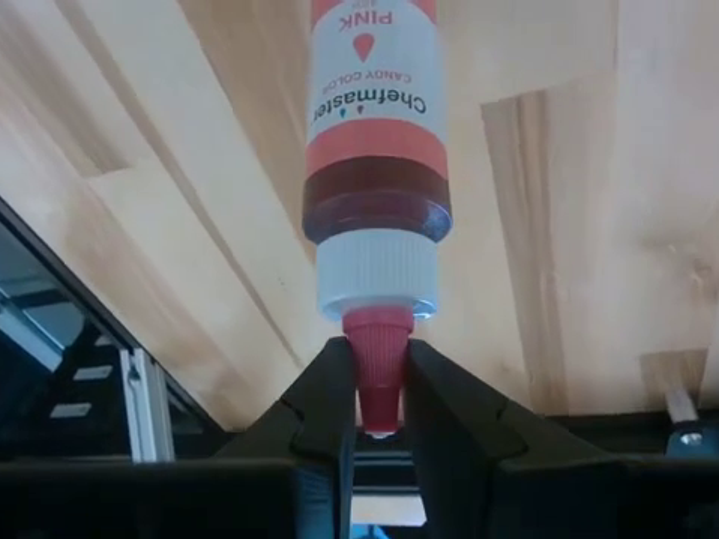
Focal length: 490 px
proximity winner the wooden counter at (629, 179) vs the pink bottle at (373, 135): pink bottle
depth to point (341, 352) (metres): 0.097
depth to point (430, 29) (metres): 0.120
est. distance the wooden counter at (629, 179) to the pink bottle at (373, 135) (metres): 0.132
